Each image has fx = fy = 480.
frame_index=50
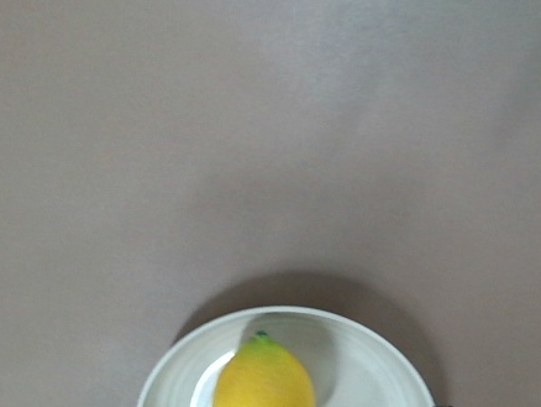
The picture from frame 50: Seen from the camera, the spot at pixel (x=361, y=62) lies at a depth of 28 centimeters.
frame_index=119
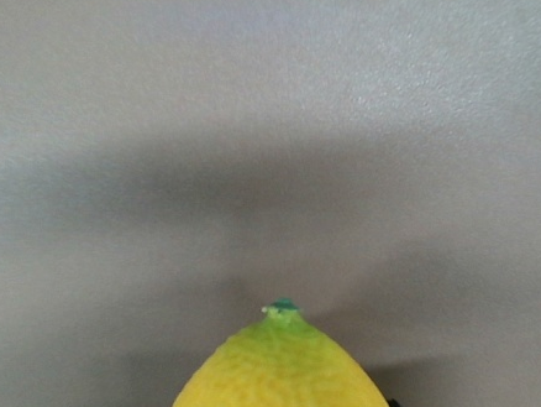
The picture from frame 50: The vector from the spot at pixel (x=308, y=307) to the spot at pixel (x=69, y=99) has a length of 19 centimeters.
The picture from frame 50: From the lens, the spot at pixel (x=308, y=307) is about 31 centimeters away.
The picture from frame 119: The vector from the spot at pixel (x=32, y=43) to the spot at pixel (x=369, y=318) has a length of 15 centimeters.
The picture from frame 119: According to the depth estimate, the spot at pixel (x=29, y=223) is 18 centimeters from the camera.
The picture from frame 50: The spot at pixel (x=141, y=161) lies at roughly 30 centimeters from the camera.
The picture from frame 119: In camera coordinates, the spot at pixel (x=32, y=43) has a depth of 17 centimeters.
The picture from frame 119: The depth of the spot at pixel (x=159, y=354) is 18 centimeters.
